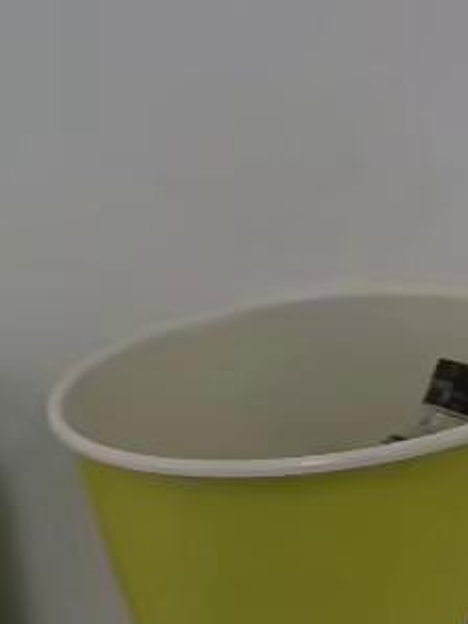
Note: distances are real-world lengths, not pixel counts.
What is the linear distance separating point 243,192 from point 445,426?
5.80 inches

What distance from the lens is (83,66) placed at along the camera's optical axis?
0.408m

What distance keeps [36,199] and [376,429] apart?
0.208m

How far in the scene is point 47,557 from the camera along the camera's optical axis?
492 millimetres

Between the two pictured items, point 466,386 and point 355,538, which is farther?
point 466,386

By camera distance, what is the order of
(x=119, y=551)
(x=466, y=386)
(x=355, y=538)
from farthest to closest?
(x=466, y=386) → (x=119, y=551) → (x=355, y=538)

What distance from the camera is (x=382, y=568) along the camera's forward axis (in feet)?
0.799

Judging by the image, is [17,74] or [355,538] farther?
[17,74]

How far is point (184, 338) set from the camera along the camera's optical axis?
403 mm

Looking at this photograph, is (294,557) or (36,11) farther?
(36,11)

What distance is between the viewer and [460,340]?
0.379m

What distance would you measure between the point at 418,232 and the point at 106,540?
0.688ft

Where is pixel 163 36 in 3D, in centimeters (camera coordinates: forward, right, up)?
(39.9, -3.3, 12.7)

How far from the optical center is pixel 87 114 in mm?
414

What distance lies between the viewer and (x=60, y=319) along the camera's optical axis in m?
0.446

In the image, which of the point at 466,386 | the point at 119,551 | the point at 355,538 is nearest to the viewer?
the point at 355,538

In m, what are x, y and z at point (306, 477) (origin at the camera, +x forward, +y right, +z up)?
(0.231, 0.020, -0.047)

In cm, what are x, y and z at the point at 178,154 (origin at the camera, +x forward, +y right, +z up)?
(41.2, -2.7, 7.5)

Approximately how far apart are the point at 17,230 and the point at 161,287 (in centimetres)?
8.1

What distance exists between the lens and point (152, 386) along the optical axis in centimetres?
38.8

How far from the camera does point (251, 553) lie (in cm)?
24.5

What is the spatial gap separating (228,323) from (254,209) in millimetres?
57
